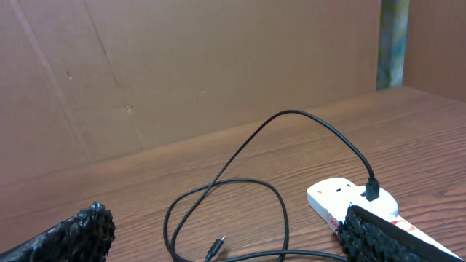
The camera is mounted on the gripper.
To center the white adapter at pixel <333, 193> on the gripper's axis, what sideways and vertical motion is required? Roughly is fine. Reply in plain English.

To line the gripper up with the white adapter at pixel <333, 193> in its own frame, it should move 5 in to the right and 5 in down.

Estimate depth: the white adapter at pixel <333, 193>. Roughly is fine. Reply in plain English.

Seen from the camera, the white adapter at pixel <333, 193> lies at a depth of 12 in.

